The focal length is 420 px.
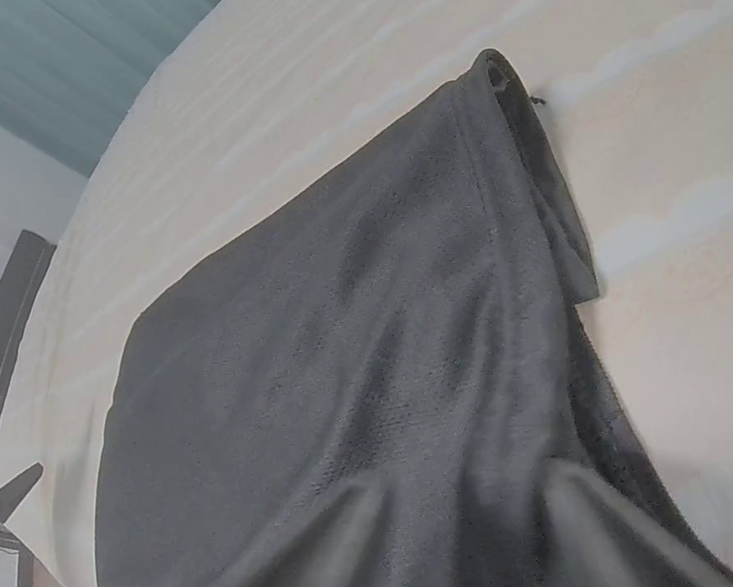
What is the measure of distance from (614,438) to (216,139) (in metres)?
0.43

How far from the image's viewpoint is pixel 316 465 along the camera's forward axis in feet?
0.52

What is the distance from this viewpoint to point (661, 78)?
11.8cm

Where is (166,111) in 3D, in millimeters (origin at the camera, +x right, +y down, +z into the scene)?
(-386, -327, 739)

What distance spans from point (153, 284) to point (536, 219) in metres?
0.34

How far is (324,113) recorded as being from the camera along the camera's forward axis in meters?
0.28

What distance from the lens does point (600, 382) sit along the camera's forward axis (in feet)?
0.35

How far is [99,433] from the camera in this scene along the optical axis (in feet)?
1.15

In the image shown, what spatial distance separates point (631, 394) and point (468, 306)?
6.2 cm

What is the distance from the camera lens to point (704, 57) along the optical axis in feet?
0.35

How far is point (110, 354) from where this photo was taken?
1.292 feet

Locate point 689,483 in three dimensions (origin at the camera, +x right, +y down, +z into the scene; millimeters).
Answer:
(74, 48, 80)

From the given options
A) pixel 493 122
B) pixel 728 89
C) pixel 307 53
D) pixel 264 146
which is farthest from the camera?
pixel 307 53

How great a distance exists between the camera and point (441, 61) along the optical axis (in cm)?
21.1

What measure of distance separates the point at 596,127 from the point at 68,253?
1062 millimetres

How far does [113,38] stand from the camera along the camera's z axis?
1601 millimetres

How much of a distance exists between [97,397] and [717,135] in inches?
19.31

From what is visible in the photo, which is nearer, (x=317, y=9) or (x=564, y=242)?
(x=564, y=242)

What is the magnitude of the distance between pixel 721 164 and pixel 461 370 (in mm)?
106

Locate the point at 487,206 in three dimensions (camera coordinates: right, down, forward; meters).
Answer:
(0.043, -0.031, 0.146)

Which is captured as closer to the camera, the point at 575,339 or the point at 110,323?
the point at 575,339

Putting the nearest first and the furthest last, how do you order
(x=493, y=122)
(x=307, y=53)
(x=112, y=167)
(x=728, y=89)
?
(x=728, y=89) < (x=493, y=122) < (x=307, y=53) < (x=112, y=167)

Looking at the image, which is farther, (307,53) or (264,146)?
(307,53)
